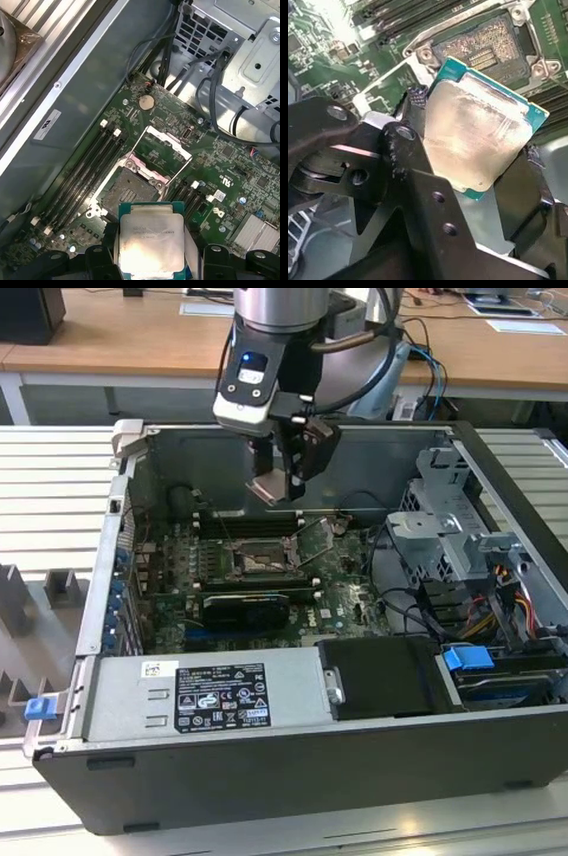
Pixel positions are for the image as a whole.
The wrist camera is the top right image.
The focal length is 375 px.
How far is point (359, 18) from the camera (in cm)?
24.4
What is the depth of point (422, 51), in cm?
26.7
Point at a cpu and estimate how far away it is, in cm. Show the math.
Position in the image: (478, 133)
Endpoints: (425, 105), (514, 157)
Size in pixels = √((514 − 425)² + (157 − 105)²) = 103 px
Physical size ≈ 4.1 cm
Distance = focal length × physical size / size in pixels = 375 × 4.1 / 103 = 14.9 cm
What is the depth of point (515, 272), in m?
0.088
